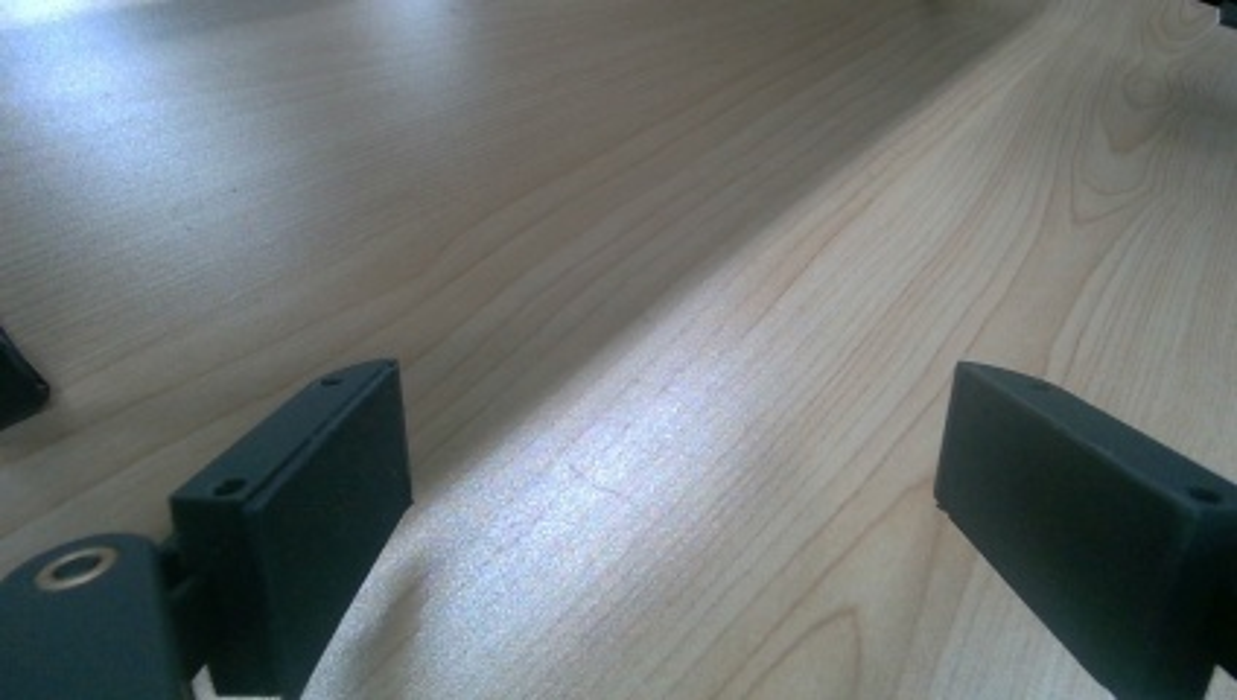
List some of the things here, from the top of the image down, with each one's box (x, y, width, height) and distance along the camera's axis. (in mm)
1. black plastic object: [0, 362, 411, 338]; 67 mm
2. black plastic object: [937, 365, 300, 335]; 67 mm

